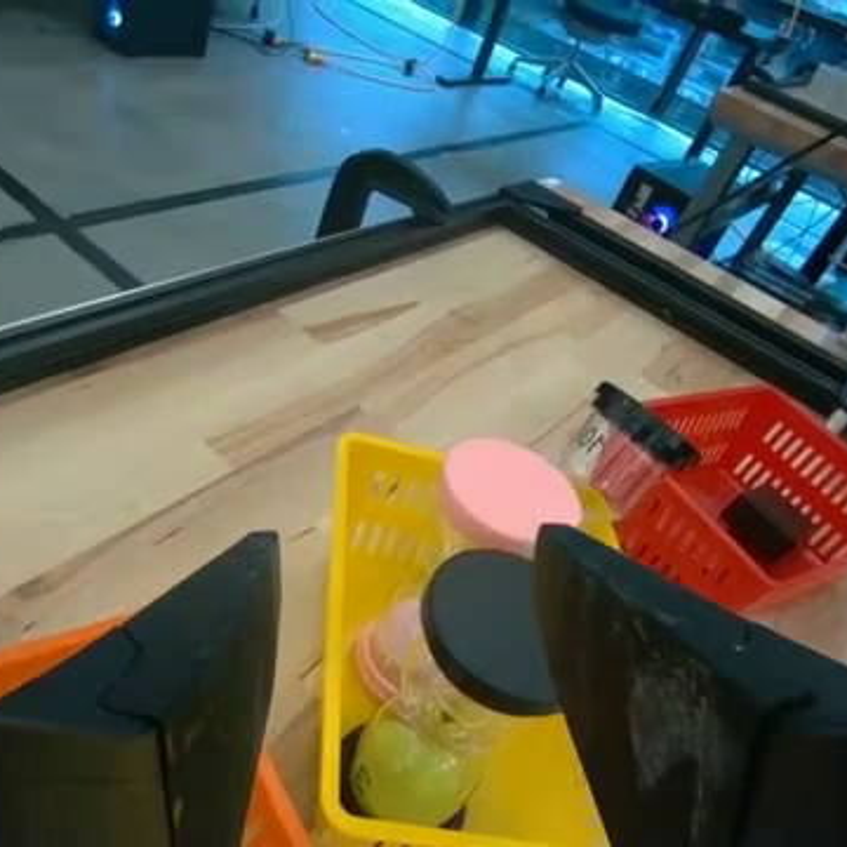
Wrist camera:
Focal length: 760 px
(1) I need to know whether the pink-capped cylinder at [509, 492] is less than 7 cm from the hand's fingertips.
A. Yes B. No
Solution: B
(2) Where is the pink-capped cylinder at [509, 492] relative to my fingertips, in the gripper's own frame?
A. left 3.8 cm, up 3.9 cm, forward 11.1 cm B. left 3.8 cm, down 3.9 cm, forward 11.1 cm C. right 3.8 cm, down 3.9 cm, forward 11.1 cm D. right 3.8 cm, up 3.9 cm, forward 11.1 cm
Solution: C
